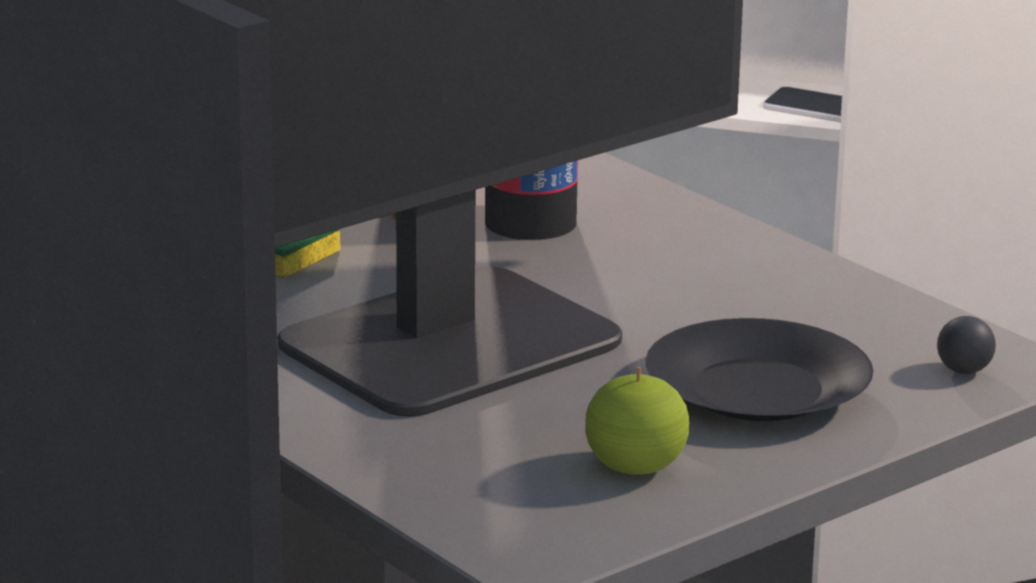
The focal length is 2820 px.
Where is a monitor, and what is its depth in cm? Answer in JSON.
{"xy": [455, 132], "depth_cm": 203.9}
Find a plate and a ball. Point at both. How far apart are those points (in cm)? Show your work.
Plate: at (760, 368), depth ≈ 206.9 cm
Ball: at (965, 344), depth ≈ 204.8 cm
Gap in the image plane ≈ 14.8 cm
Depth gap = 206.9 - 204.8 = 2.1 cm
Total distance = sqrt(gap in the image plane^2 + depth gap^2) = sqrt(14.8^2 + 2.1^2) = 14.9 cm
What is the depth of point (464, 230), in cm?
209.0
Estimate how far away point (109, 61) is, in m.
1.57
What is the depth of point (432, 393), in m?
2.01
